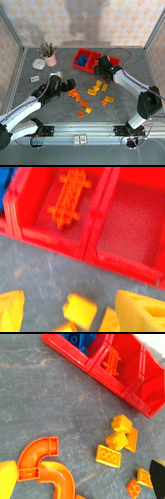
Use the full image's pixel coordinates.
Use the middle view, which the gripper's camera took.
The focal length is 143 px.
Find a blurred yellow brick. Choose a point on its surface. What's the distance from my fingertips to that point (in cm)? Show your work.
Where the fingertips would meet: pixel (69, 296), depth ~ 9.3 cm
Blurred yellow brick: pixel (79, 310), depth ~ 19.7 cm
Ahead = object depth - fingertip depth = 19.7 - 9.3 = 10.4 cm
Right of the fingertips ~ 1.4 cm
Down from the fingertips ~ 5.9 cm
Distance = sqrt(ahead**2 + right**2 + down**2) = sqrt(10.4**2 + 1.4**2 + 5.9**2) = 12.0 cm
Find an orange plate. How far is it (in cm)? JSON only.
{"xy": [68, 194], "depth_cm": 24.7}
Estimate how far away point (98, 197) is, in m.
0.18
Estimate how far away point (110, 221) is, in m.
0.25
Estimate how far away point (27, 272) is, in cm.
25.3
